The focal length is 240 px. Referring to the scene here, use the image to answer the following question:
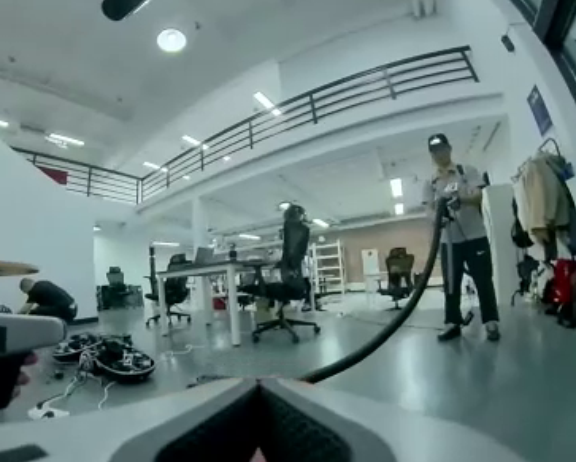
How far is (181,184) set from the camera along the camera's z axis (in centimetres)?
499.6

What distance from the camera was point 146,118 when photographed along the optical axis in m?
6.105

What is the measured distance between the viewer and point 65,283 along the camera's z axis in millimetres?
2865

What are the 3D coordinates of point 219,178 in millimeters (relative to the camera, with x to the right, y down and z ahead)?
(-1320, -1051, 4562)

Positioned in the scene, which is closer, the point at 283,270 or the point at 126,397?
the point at 126,397

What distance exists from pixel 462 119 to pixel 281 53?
3.656m

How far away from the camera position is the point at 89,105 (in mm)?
5361

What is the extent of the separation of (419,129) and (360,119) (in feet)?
2.676

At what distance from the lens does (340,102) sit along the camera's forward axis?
375.9 cm

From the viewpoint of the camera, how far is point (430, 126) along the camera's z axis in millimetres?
2959

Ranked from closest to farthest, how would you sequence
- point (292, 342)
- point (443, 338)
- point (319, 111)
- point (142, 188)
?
point (443, 338), point (292, 342), point (319, 111), point (142, 188)

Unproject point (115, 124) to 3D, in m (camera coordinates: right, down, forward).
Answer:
(-5.381, -3.580, 6.264)

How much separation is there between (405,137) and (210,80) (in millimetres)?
4561

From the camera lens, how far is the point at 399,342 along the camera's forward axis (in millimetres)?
1705

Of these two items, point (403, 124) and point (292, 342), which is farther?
point (403, 124)

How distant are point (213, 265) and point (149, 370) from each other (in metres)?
1.090

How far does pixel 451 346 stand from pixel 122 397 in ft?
6.885

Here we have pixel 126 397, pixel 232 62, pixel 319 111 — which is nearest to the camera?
pixel 126 397

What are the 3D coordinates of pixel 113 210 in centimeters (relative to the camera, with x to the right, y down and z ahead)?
(-458.0, -65.7, 537.8)

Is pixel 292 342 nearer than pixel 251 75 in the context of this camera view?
Yes

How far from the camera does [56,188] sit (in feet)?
9.764

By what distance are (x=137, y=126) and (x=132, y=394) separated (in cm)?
784.3

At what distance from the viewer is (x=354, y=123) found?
3358 mm
